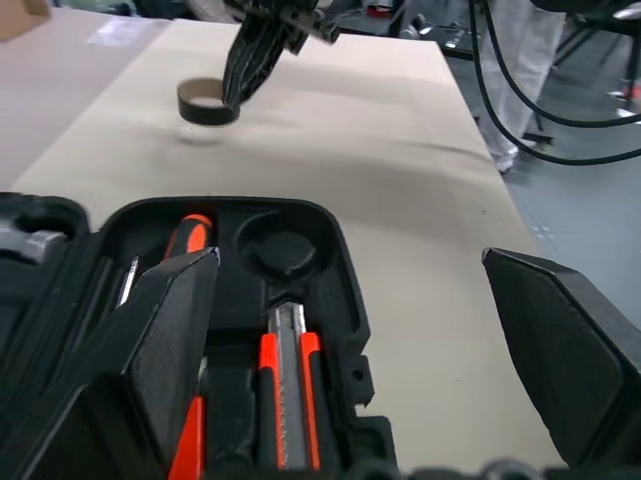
Operator: Given the table seen at (205, 103) and the surface at (406, 242), return the one farther from the camera. Tell me briefly.
Robot: The table seen at (205, 103) is farther.
Operator: Which lies at the greater depth: the utility knife seen at (285, 393) or the surface at (147, 119)? Tell me briefly.
Robot: The farther one is the surface at (147, 119).
Operator: Please report the distance between the lens and the surface at (543, 376). No need to be exact. Tell me briefly.
Robot: 0.08 m, roughly.
Operator: How much extra depth does the surface at (216, 107) have over the surface at (428, 269)? No need to be exact. Tell me briefly.
Robot: Depth difference is 0.10 m.
